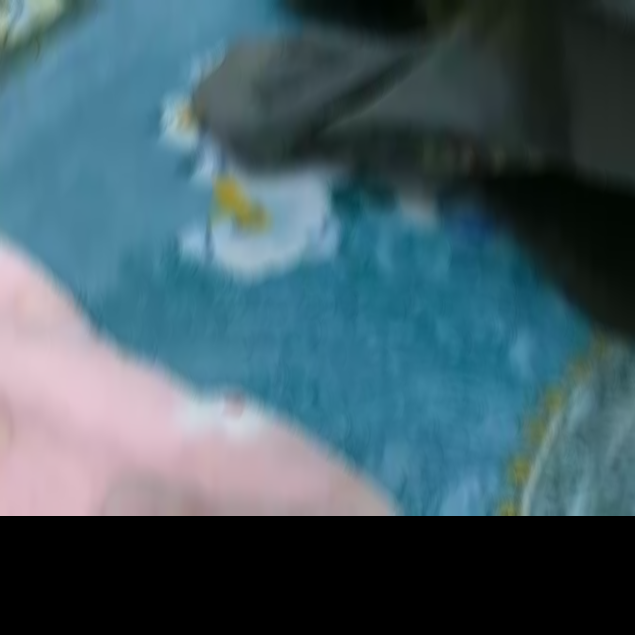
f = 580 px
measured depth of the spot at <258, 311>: 24.6 cm.
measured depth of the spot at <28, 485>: 17.0 cm.
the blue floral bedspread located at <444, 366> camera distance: 20.8 cm.
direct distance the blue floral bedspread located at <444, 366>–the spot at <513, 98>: 10.2 cm.
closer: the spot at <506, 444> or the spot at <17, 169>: The spot at <506, 444>.
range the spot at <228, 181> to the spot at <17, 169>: 18.8 cm.
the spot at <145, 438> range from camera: 16.7 cm.
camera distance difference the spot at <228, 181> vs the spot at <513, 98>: 10.4 cm.
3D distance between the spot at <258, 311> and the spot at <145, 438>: 9.0 cm.
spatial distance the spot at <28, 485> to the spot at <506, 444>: 16.6 cm.
